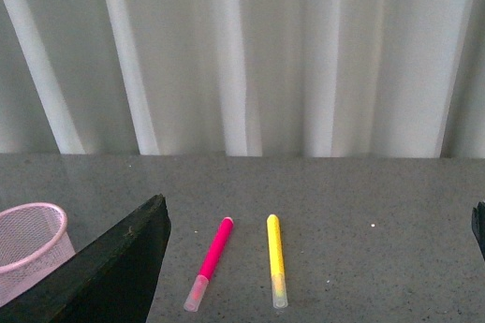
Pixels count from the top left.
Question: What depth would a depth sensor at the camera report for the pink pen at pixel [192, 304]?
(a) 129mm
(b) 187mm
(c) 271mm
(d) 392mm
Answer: d

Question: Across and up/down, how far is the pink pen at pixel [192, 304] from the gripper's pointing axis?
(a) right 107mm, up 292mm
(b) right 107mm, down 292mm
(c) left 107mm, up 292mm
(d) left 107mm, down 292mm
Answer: d

